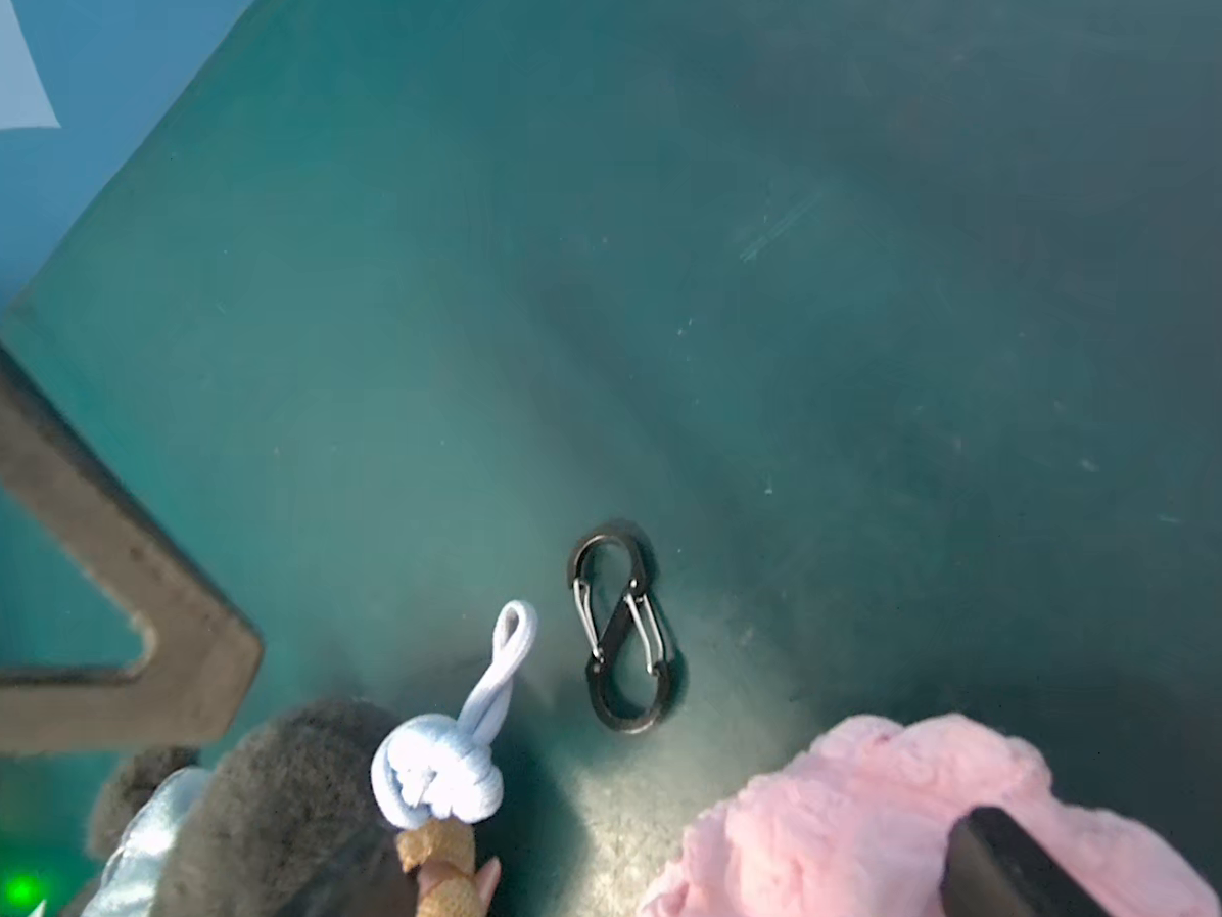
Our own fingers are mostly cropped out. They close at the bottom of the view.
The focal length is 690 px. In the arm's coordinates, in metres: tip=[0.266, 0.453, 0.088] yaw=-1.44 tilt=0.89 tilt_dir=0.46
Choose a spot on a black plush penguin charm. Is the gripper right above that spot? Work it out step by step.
Black plush penguin charm: pixel (270, 790)
Spot straight below the gripper: (705, 861)
Error right in the picture ≈ -0.089 m
Error up in the picture ≈ 0.009 m
Picture right, in the arm's axes = (cos(yaw), sin(yaw)) = (cos(-1.44), sin(-1.44)) = (0.130, -0.991)
Picture up, in the arm's axes = (-sin(yaw), cos(yaw)) = (0.991, 0.130)
Move = error right × picture right + error up × picture up = -0.089 × (0.130, -0.991) + 0.009 × (0.991, 0.130) = (-0.003, 0.089) m
Target = tip + move = (0.266, 0.453) + (-0.003, 0.089) = (0.263, 0.542) m
Distance to move = √((-0.003)² + 0.089²) = 0.089 m
Lined up (within 0.02 m)? 0.089 ≥ 0.02, so no
